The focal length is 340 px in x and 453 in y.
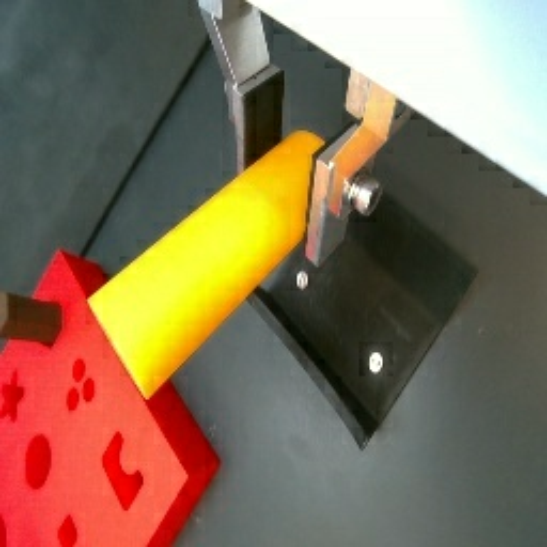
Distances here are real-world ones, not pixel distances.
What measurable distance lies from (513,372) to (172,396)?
268 mm

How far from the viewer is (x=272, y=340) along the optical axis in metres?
0.291

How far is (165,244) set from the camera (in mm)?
126

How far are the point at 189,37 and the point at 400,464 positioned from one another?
37.1 cm

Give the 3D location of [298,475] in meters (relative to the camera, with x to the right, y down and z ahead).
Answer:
(0.025, 0.119, 0.264)

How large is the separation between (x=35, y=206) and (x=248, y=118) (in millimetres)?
332

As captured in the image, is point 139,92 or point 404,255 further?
point 139,92

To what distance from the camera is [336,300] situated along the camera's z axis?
0.878 feet

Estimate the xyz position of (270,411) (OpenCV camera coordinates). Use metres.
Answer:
(0.003, 0.085, 0.281)

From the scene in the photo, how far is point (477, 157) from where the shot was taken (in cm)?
25.2

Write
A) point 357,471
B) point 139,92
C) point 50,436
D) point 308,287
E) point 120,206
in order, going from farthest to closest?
point 120,206 > point 139,92 > point 50,436 > point 308,287 > point 357,471

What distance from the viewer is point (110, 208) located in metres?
0.395

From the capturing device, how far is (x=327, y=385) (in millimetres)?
209

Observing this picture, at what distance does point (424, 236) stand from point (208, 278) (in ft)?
0.592

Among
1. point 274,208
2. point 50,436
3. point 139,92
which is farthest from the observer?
point 139,92

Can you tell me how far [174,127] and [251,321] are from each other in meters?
0.197

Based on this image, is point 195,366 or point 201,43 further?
point 201,43

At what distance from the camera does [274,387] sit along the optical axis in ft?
0.929

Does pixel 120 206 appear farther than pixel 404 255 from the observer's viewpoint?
Yes

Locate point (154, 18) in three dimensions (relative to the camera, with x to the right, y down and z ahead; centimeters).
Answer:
(-11.9, -20.5, 35.1)

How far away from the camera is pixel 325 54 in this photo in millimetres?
318

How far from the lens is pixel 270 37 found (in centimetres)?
34.6

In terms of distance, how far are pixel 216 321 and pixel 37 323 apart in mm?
258
